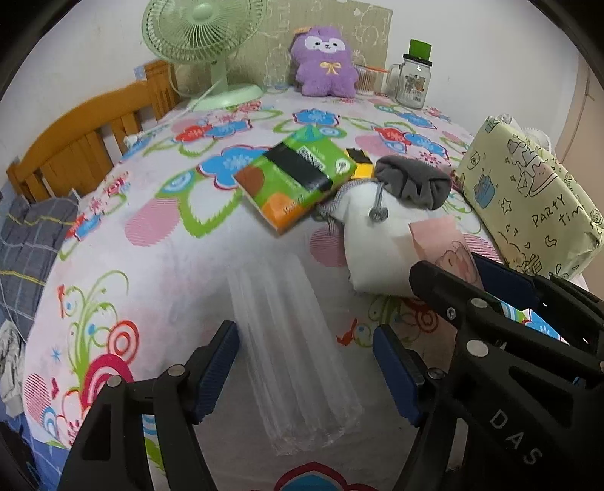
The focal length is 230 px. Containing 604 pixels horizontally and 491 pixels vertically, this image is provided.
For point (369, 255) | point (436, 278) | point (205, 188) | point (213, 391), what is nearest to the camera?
point (213, 391)

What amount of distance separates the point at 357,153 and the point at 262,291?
0.494 feet

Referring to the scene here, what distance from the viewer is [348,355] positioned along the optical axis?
4.62 inches

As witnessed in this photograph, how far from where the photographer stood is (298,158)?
0.147m

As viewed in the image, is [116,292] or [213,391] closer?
[213,391]

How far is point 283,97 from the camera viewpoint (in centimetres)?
39.3

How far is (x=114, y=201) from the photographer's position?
18.9 centimetres

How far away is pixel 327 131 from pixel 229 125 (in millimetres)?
147

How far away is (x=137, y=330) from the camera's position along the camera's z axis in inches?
4.59

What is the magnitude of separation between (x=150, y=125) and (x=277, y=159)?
630 millimetres

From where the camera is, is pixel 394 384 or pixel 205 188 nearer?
pixel 394 384

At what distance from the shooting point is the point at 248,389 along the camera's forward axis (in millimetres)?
104

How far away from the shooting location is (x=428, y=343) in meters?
0.120

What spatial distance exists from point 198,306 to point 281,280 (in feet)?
0.179

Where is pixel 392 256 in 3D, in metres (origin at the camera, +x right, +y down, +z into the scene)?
(0.049, -0.004, 0.124)

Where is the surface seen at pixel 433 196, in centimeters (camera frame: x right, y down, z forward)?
(9.4, -5.0, 14.7)

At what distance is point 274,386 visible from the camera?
0.350 ft
